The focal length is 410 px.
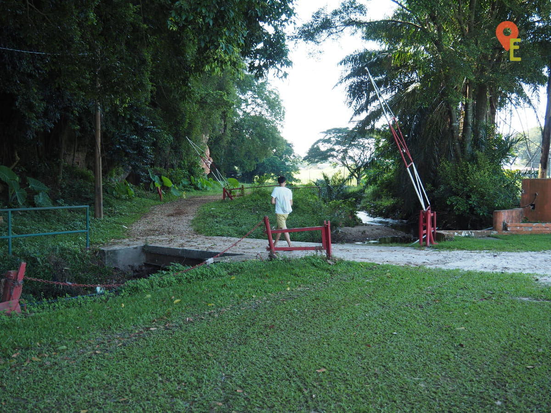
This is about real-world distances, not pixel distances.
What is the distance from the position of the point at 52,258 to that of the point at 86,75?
391cm

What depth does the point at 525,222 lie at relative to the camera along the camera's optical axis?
45.0 ft

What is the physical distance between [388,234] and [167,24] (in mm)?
11674

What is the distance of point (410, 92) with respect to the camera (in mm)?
17609

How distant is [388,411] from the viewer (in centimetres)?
289

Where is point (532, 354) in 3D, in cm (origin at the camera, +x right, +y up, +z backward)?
(231, -133, -370)

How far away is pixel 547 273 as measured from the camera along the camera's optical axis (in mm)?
6836

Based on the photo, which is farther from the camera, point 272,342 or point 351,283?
point 351,283

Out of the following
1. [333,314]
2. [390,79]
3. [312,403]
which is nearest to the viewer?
[312,403]

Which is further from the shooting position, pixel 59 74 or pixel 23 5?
pixel 59 74

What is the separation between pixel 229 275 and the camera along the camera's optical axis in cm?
703

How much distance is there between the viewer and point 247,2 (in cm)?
761

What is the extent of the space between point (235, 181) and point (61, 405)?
80.3 ft

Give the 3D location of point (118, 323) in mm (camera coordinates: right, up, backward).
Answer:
(-1767, -1317, -4641)

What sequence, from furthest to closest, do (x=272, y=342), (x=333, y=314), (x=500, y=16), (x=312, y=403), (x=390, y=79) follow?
(x=390, y=79) → (x=500, y=16) → (x=333, y=314) → (x=272, y=342) → (x=312, y=403)

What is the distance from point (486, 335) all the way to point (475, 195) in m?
12.0

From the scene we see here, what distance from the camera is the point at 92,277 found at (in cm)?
854

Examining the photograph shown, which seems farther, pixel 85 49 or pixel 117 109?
pixel 117 109

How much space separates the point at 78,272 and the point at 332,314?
5.92 metres

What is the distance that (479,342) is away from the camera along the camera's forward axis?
394 cm

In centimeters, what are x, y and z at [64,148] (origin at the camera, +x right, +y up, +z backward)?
(-894, 246, -1744)

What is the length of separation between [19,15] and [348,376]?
359 inches

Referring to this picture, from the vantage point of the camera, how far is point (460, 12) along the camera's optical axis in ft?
47.9
